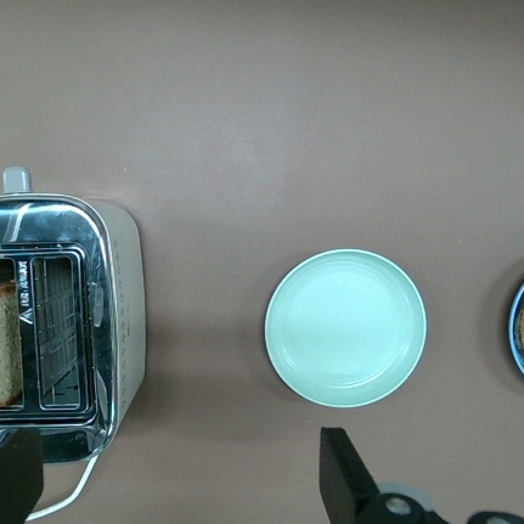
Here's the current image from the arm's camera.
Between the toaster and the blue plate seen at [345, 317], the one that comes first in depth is the toaster.
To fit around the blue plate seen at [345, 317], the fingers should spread 196 millimeters.
